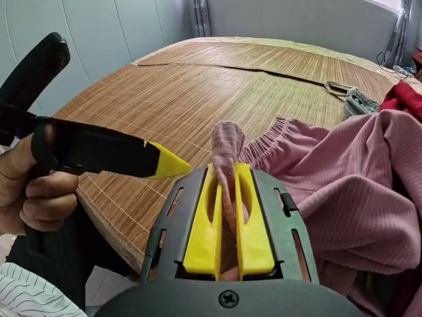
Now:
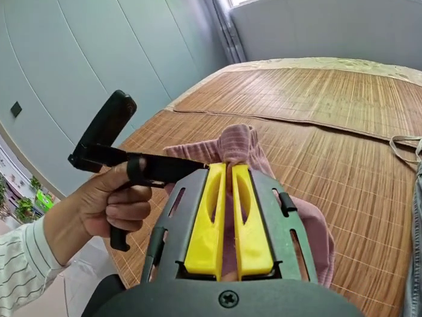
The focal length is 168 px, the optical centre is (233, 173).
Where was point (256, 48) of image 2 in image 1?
[223, 28]
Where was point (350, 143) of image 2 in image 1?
[289, 83]
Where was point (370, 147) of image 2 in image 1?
[305, 86]
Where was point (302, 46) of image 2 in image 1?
[265, 32]
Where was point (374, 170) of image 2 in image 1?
[308, 97]
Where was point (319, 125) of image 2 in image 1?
[265, 72]
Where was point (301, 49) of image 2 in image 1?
[264, 34]
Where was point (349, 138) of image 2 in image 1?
[289, 80]
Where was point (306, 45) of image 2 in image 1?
[270, 32]
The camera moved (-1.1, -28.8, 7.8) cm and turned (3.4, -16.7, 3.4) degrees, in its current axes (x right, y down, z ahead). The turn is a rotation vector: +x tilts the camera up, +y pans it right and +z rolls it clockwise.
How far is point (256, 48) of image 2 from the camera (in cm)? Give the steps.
Same point in image 1: (223, 28)
Lens distortion: too large to triangulate
Depth: about 219.0 cm
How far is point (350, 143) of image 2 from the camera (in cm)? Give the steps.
Same point in image 1: (289, 83)
Lens distortion: too large to triangulate
Depth: about 53.9 cm
